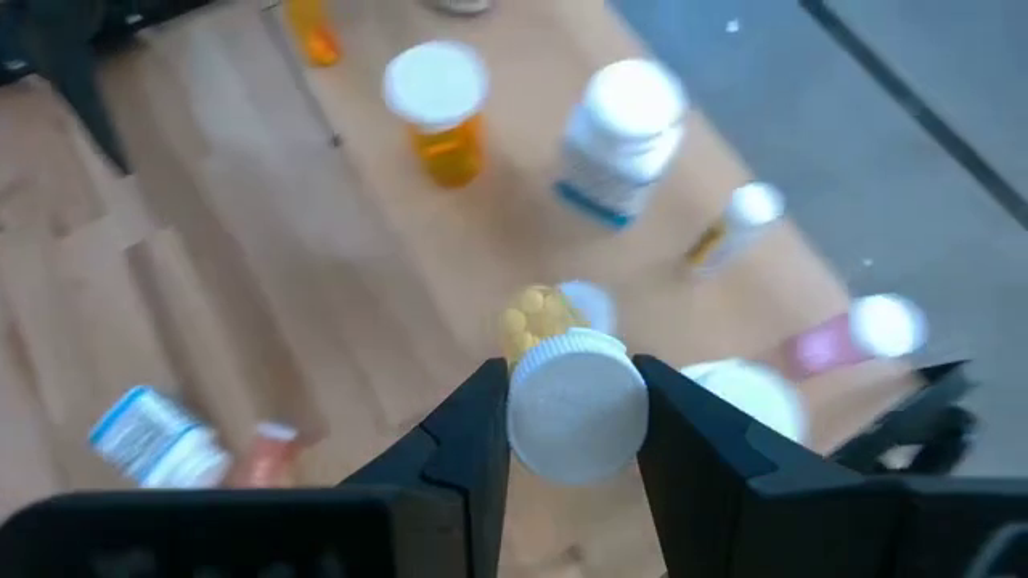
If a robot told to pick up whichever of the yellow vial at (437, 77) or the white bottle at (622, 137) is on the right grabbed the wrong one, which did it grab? The yellow vial.
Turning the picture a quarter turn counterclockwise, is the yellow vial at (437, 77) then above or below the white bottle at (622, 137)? Below.
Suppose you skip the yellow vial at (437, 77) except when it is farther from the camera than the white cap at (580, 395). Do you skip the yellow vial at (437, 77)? No.
